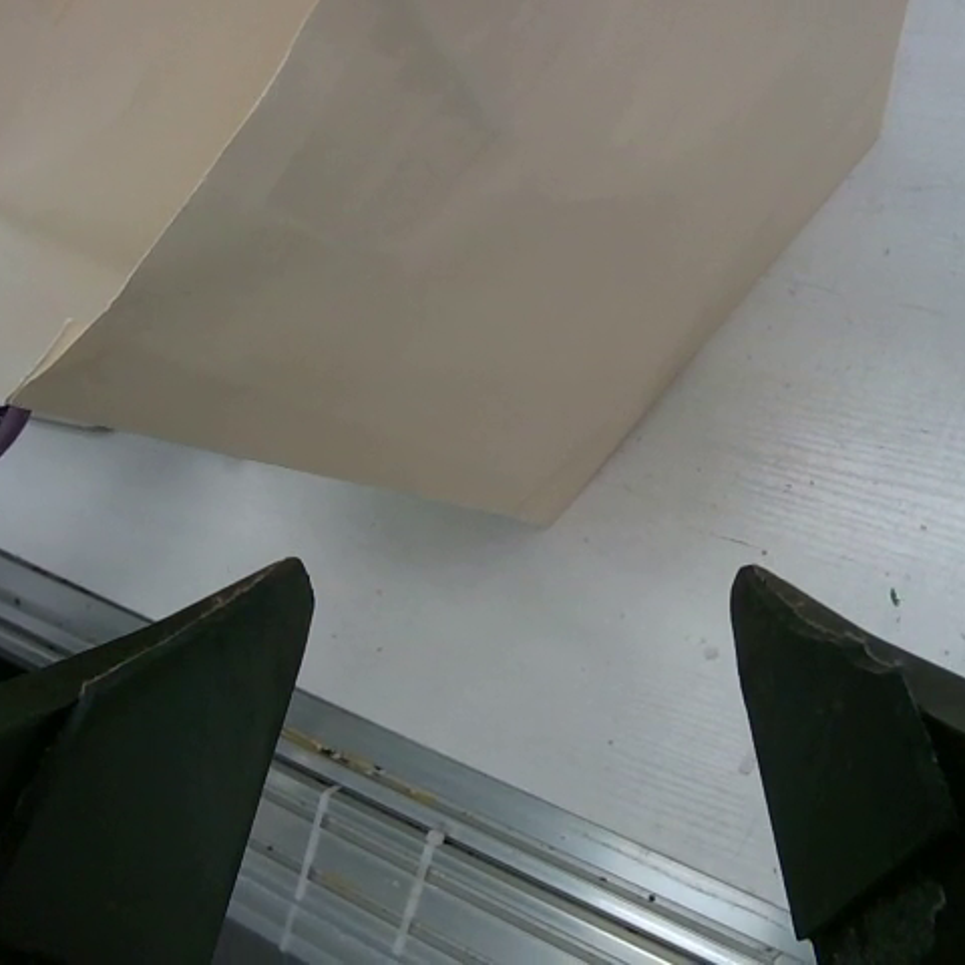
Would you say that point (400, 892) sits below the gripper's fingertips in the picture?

yes

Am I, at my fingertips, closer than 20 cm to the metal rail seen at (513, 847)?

no

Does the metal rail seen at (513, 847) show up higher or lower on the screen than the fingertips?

lower

